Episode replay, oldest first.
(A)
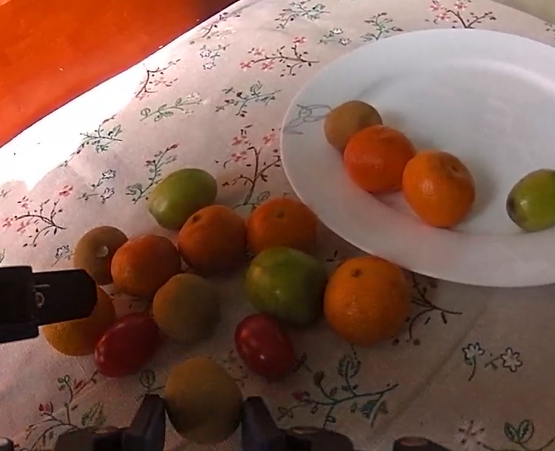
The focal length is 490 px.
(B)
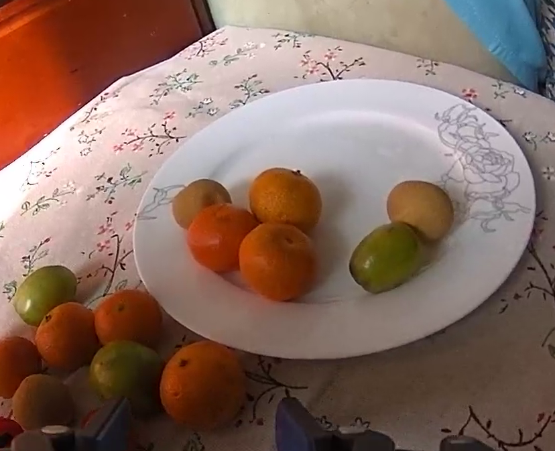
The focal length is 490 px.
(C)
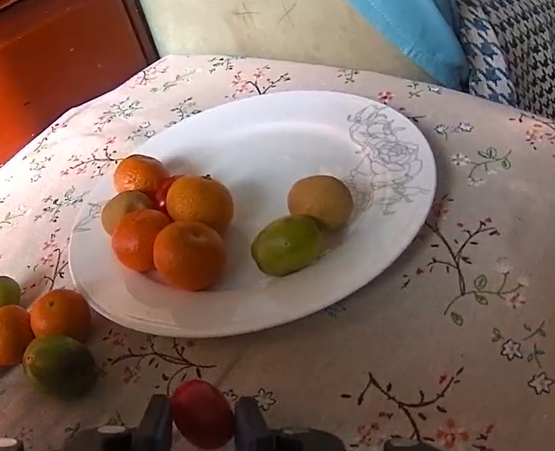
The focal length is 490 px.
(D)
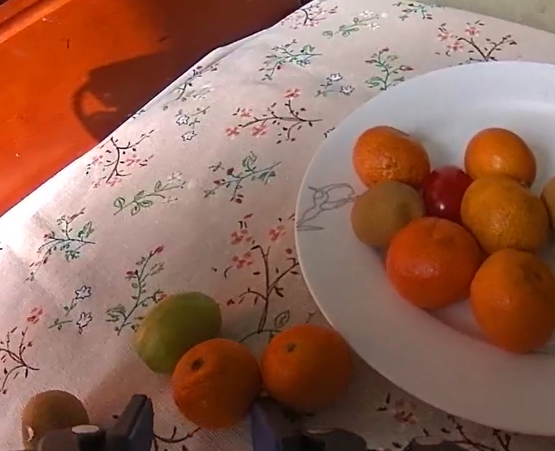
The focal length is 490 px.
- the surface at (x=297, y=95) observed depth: 31 cm.
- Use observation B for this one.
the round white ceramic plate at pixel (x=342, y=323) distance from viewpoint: 19 cm.
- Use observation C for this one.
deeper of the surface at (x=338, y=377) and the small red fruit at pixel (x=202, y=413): The surface at (x=338, y=377).
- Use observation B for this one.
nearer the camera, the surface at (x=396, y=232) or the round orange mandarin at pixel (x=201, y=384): The round orange mandarin at pixel (x=201, y=384).
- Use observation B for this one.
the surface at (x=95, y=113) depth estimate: 41 cm.
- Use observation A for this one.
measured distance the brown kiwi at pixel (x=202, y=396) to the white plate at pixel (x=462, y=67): 26 cm.
